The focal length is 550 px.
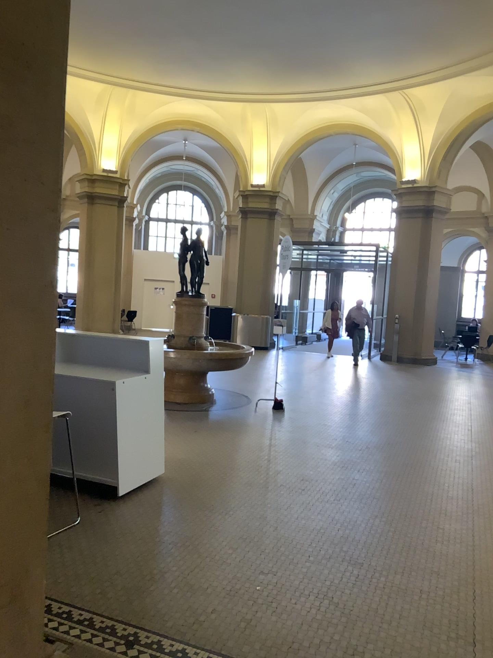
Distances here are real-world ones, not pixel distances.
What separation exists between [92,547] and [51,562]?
10.9 inches

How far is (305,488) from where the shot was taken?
4.48 meters

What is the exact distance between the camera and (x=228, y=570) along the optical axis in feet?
10.2

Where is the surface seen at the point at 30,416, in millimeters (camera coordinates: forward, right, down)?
(1598, -625, 275)

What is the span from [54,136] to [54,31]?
308 millimetres

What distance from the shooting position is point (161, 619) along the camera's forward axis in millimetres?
2635

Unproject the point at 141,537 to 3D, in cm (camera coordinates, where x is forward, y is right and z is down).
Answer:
(346, -66, 136)

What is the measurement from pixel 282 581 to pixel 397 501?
5.41ft

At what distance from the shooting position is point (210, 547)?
337cm

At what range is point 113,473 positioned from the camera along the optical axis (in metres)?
4.12

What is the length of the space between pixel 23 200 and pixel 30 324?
35 cm

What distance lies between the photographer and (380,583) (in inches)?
122

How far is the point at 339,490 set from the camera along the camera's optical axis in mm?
4477

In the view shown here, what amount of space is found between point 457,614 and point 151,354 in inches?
117

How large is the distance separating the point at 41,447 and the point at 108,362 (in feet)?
10.4

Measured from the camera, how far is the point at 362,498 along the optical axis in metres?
4.35

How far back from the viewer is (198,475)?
15.2 feet

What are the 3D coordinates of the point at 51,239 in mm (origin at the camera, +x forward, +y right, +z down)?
(1611, -570, -243)
